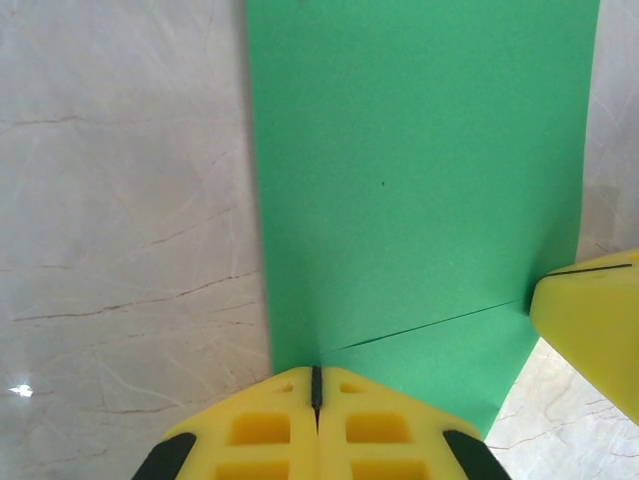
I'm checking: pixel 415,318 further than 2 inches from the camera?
yes
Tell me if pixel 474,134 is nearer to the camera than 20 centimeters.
yes
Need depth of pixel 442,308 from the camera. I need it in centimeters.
10.3 centimeters or so.
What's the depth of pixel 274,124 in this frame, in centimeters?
It's 7.8 centimeters away.
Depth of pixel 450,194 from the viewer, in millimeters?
I'd estimate 96 millimeters.
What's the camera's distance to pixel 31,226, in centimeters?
I'd estimate 6.7 centimeters.
